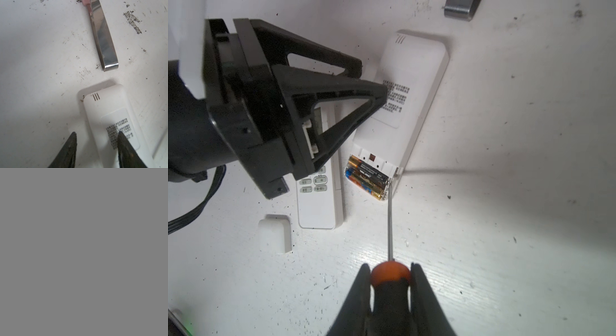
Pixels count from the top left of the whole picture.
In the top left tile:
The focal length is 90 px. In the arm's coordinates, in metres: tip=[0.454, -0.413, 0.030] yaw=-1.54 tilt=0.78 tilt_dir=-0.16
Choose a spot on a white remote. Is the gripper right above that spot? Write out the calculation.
White remote: at (104, 104)
Going straight down, the gripper lands at: (94, 135)
Offset right in the image ~ 0.011 m
Offset up in the image ~ 0.029 m
Image right, in the arm's axes = (cos(yaw), sin(yaw)) = (cos(-1.54), sin(-1.54)) = (0.031, -1.000)
Image up, in the arm's axes = (-sin(yaw), cos(yaw)) = (1.000, 0.031)
Move = offset right * image right + offset up * image up = 0.011 * (0.031, -1.000) + 0.029 * (1.000, 0.031) = (0.029, -0.010) m
New position = tip + move = (0.454, -0.413) + (0.029, -0.010) = (0.483, -0.423) m
Distance to move = sqrt(0.029**2 + (-0.010)**2) = 0.031 m
Lined up (within 0.02 m)? 0.031 >= 0.02, so no
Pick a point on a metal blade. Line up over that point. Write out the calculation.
Metal blade: at (103, 36)
Going straight down, the gripper lands at: (94, 135)
Offset right in the image ~ 0.010 m
Offset up in the image ~ 0.111 m
Image right, in the arm's axes = (cos(yaw), sin(yaw)) = (cos(-1.54), sin(-1.54)) = (0.031, -1.000)
Image up, in the arm's axes = (-sin(yaw), cos(yaw)) = (1.000, 0.031)
Move = offset right * image right + offset up * image up = 0.010 * (0.031, -1.000) + 0.111 * (1.000, 0.031) = (0.111, -0.007) m
New position = tip + move = (0.454, -0.413) + (0.111, -0.007) = (0.565, -0.420) m
Distance to move = sqrt(0.111**2 + (-0.007)**2) = 0.111 m
Already lined up (within 0.02 m)? 0.111 >= 0.02, so no
